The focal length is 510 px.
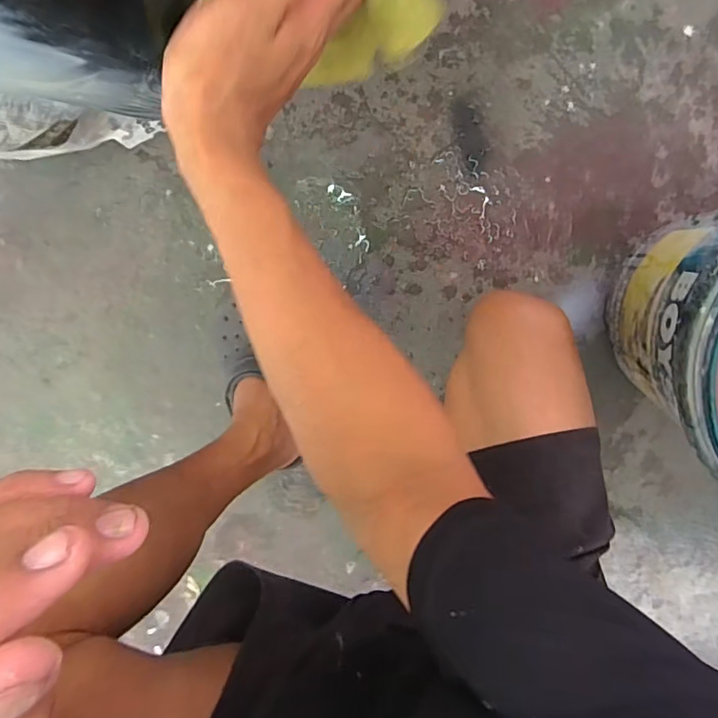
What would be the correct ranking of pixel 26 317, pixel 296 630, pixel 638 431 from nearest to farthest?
pixel 296 630 < pixel 638 431 < pixel 26 317

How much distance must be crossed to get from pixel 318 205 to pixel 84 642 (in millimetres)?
528

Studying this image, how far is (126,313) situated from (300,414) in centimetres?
56.1

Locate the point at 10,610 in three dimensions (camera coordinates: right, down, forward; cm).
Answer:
(-8.4, 5.9, 14.1)

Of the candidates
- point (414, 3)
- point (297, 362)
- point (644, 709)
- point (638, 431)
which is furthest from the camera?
point (638, 431)

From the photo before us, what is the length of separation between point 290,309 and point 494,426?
0.28 m

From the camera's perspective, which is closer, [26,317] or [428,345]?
[428,345]

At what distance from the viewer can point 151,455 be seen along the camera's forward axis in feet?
2.76

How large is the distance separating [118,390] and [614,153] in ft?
2.59

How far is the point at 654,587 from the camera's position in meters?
0.79

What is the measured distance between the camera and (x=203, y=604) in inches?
24.43

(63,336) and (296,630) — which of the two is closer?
(296,630)

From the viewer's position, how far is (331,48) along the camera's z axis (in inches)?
14.65

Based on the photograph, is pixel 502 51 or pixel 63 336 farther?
pixel 63 336

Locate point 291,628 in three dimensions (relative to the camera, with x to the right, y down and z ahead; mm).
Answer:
(-61, 255, 538)

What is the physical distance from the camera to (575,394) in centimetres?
49.8

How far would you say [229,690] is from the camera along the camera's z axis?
1.476ft

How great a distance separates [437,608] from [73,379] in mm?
728

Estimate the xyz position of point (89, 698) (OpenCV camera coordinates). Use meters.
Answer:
(-0.169, 0.213, 0.374)

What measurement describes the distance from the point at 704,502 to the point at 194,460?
27.61 inches

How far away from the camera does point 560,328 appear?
1.651 ft

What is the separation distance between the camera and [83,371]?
0.81m

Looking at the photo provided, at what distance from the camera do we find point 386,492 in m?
0.30
